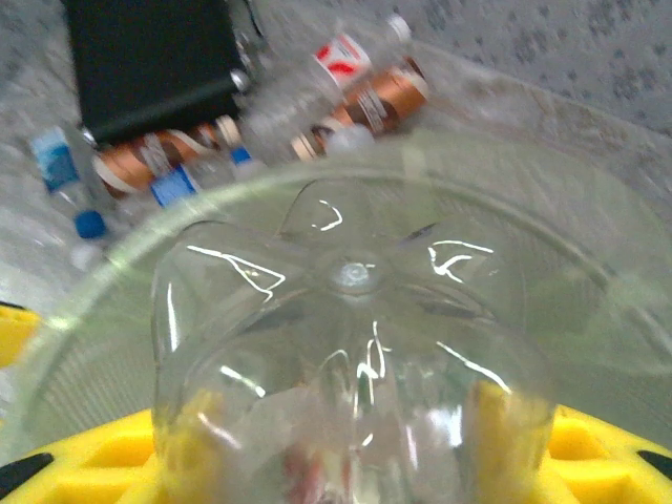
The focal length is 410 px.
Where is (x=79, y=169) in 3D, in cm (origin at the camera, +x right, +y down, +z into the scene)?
(-30.3, -9.7, 47.7)

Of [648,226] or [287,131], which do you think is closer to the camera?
[648,226]

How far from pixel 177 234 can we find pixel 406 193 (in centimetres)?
9.9

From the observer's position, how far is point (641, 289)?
135 millimetres

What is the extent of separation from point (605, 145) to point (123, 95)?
0.56 m

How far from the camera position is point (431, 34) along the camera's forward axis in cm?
53.1

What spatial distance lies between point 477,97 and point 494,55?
6.2cm

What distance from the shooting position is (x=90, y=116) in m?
0.48

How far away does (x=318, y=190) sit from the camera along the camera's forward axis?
0.17m

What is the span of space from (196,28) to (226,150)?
155mm

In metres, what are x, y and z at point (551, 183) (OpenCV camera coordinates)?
(0.079, -0.025, 0.150)

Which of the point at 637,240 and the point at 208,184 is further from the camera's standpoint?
the point at 208,184

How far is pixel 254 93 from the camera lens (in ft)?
1.68

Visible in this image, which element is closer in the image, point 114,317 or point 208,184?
point 114,317

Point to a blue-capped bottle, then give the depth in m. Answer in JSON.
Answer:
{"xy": [89, 223], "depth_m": 0.470}

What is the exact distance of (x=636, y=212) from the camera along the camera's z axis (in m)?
0.14

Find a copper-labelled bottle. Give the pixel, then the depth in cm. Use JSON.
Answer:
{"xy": [380, 97], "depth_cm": 44.4}

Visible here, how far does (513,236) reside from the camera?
161mm

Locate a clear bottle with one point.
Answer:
(347, 348)

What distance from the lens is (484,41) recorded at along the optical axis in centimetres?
49.4
